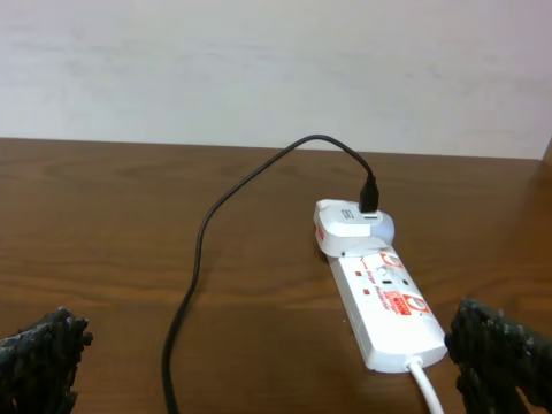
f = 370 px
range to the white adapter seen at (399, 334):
0.272m
